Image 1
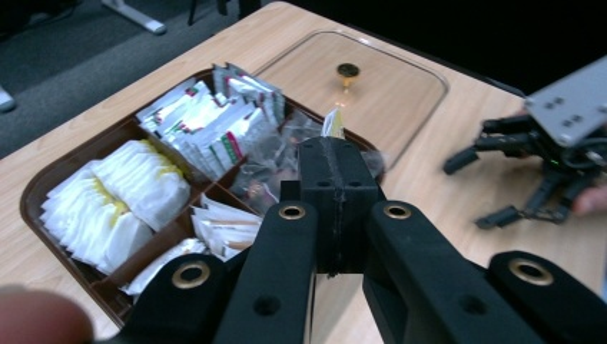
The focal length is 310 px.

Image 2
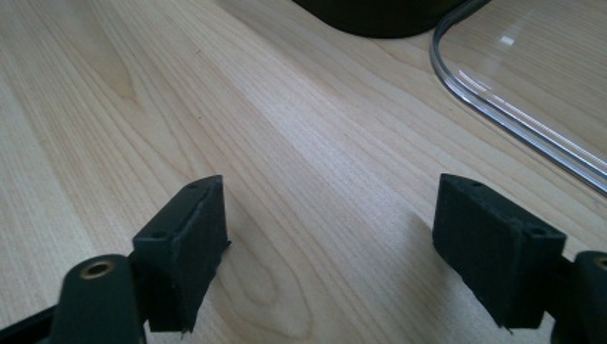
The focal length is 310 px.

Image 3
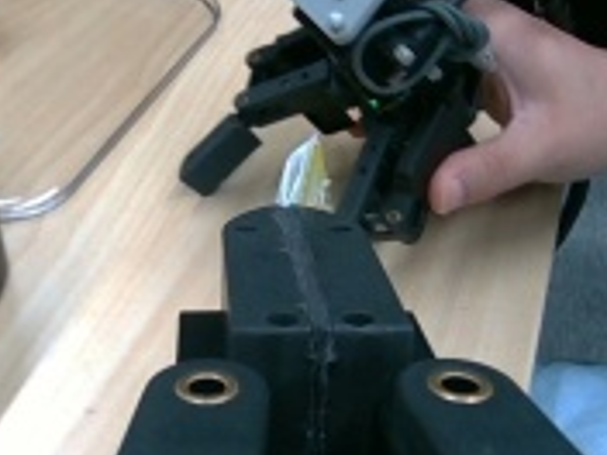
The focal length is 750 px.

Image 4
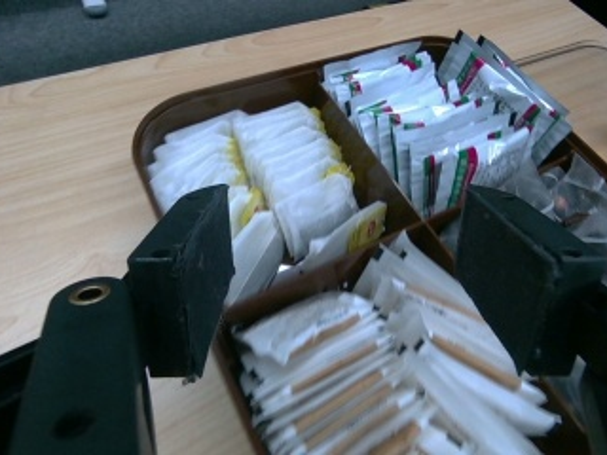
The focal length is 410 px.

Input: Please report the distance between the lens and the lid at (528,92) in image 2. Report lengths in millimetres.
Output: 136 mm
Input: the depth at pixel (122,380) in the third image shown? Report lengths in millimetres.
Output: 292 mm
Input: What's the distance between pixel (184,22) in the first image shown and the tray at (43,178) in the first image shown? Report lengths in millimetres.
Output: 1895 mm
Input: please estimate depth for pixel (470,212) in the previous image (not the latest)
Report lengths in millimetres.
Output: 400 mm
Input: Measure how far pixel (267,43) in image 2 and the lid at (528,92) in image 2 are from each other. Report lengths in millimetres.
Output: 122 mm
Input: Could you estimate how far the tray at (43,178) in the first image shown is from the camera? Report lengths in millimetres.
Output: 282 mm
